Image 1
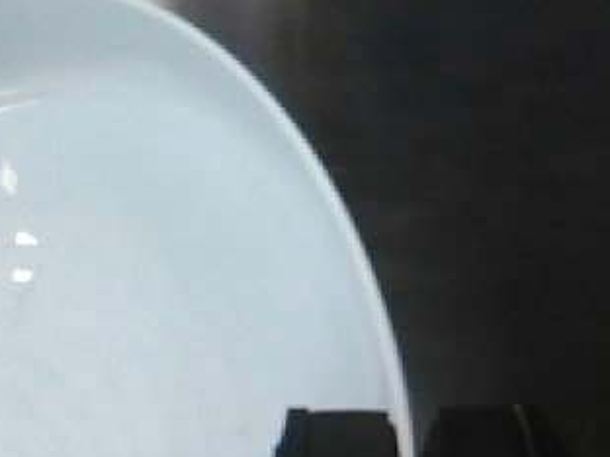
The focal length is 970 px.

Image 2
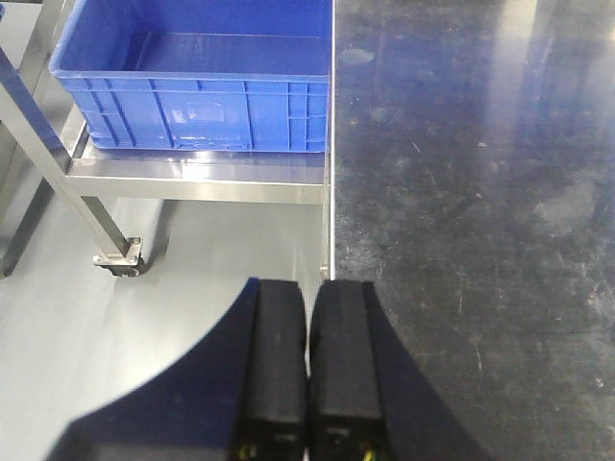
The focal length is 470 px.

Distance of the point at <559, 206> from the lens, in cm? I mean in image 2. 27.9 centimetres.
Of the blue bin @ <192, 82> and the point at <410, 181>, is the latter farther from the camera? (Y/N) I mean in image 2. N.
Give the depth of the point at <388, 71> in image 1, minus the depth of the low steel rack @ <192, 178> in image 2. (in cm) -47.2 centimetres.
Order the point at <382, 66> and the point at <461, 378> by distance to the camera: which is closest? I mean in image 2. The point at <461, 378>.
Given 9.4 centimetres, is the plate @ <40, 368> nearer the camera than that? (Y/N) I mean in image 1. N.
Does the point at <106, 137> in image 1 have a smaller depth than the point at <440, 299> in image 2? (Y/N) Y.
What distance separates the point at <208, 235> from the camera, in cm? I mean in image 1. 19.5 centimetres.
